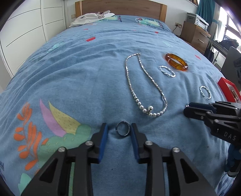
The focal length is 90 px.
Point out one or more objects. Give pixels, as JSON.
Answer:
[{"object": "amber bangle", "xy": [177, 62]}, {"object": "silver pearl necklace", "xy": [144, 84]}, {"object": "wooden dresser", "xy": [195, 35]}, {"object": "red jewelry box", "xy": [229, 89]}, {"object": "plain silver band ring", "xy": [122, 130]}]

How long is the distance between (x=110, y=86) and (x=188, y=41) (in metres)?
1.931

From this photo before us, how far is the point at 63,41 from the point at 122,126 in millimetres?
492

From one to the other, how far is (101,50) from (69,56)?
0.086 m

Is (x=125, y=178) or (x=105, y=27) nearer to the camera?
(x=125, y=178)

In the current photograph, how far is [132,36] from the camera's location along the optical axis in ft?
1.093

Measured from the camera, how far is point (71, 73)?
0.159m

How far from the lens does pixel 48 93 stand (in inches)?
5.21

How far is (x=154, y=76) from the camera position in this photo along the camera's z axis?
16.4 cm

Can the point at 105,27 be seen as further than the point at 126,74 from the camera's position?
Yes

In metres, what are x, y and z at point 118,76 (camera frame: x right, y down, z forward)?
(-0.001, -0.043, 0.158)

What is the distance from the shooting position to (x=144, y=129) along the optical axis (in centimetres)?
11.1

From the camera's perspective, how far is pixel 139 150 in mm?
71

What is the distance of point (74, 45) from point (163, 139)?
14.05 inches

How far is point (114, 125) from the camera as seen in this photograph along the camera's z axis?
11.2 cm

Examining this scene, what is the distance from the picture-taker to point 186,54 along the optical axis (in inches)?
11.70

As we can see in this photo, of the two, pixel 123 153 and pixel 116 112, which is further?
pixel 116 112

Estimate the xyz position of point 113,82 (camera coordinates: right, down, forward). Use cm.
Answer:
(-0.9, -3.2, 15.0)
